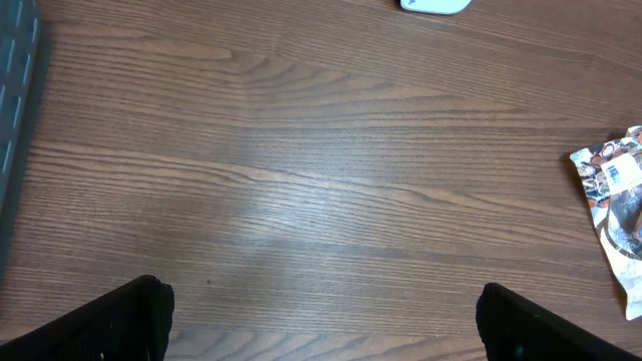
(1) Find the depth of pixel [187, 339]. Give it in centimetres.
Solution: 30.1 centimetres.
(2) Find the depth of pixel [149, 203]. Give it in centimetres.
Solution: 30.8 centimetres.
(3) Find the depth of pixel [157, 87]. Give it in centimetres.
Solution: 32.3 centimetres.
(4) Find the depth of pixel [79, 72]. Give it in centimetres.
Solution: 30.9 centimetres.
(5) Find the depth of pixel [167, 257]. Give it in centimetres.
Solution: 30.6 centimetres.
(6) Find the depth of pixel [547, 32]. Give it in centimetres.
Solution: 44.4 centimetres.
